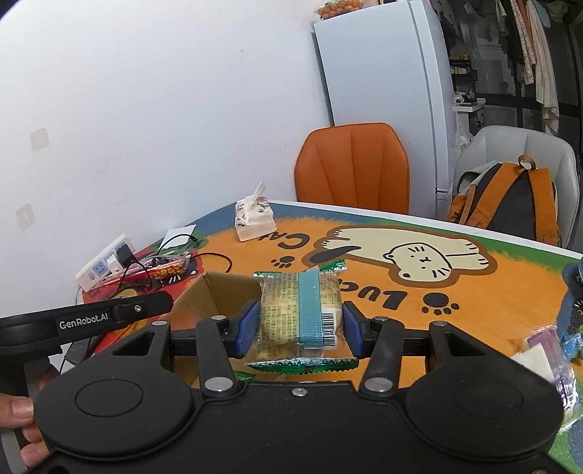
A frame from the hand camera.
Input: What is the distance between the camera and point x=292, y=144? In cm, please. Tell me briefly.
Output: From the lens, point x=292, y=144 is about 108.8 centimetres away.
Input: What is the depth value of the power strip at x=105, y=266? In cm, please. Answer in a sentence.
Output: The estimated depth of the power strip at x=105, y=266 from the camera is 56.8 centimetres.
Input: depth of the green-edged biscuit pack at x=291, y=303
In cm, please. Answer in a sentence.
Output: The estimated depth of the green-edged biscuit pack at x=291, y=303 from the camera is 13.6 centimetres.
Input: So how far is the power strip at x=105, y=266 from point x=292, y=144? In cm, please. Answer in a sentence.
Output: Going straight from the power strip at x=105, y=266 to point x=292, y=144 covers 83.9 centimetres.
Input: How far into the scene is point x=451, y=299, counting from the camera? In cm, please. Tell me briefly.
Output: Measured from the camera, point x=451, y=299 is 32.5 centimetres away.
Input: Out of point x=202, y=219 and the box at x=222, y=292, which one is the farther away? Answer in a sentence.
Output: When point x=202, y=219 and the box at x=222, y=292 are compared by camera distance, the farther is point x=202, y=219.
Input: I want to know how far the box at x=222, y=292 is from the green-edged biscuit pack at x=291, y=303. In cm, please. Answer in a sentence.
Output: From the box at x=222, y=292 to the green-edged biscuit pack at x=291, y=303 it is 19.9 centimetres.
